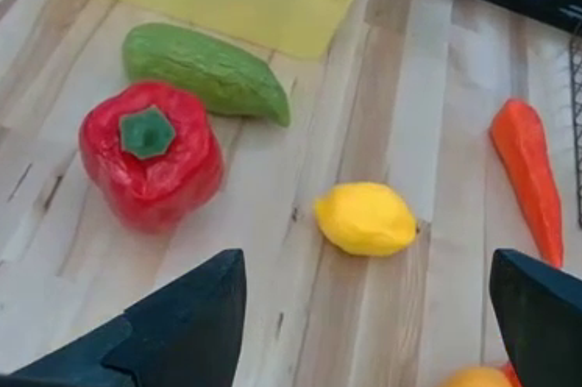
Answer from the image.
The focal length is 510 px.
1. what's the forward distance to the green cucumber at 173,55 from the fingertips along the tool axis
26.2 cm
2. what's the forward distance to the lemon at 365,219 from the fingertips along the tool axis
20.1 cm
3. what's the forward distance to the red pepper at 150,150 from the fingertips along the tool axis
16.5 cm
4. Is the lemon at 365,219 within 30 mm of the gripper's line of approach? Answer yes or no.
no
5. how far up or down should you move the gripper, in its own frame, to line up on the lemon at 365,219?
7.4 cm down
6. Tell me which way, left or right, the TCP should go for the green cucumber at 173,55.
left
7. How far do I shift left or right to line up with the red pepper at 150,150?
10.4 cm to the left
